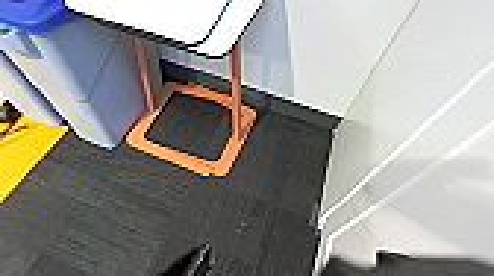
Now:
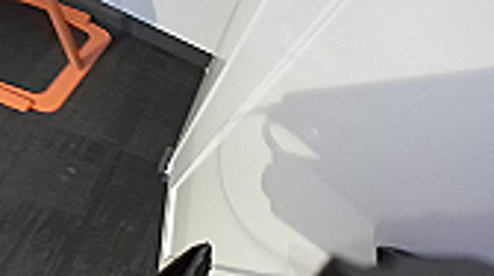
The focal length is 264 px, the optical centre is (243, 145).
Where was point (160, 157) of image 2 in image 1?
[309, 212]
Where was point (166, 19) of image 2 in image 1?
[301, 93]
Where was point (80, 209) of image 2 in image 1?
[253, 258]
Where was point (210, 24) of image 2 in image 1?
[342, 93]
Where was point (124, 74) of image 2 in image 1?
[270, 142]
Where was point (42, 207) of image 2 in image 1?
[225, 254]
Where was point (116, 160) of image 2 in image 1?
[274, 214]
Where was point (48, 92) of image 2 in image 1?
[220, 160]
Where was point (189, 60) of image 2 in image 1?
[319, 124]
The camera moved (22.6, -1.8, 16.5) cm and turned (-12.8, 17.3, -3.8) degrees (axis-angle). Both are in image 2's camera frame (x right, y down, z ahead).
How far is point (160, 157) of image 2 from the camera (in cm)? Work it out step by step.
In image 1: (309, 212)
Lens distortion: small
With the camera's turn undone = (309, 212) rotated by (12.8, -17.3, 3.8) degrees = (225, 152)
Shift in x = 225 - 160 = 65 px
Pixels from centre = 225 - 243 = -18 px
Depth = (focal length * move right - pixels from centre * move ahead) / shift = (264 * 22.6 - (-18) * 16.5) / 65 = (5966.4 - (-297)) / 65 = 6263.4 / 65 = 96.4 cm
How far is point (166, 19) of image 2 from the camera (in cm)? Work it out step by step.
In image 1: (301, 93)
Lens distortion: small
With the camera's turn undone = (301, 93) rotated by (12.8, -17.3, 3.8) degrees = (227, 31)
Shift in x = 227 - 166 = 61 px
Pixels from centre = 227 - 243 = -16 px
Depth = (focal length * move right - pixels from centre * move ahead) / shift = (264 * 22.6 - (-16) * 16.5) / 61 = (5966.4 - (-264)) / 61 = 6230.4 / 61 = 102.1 cm
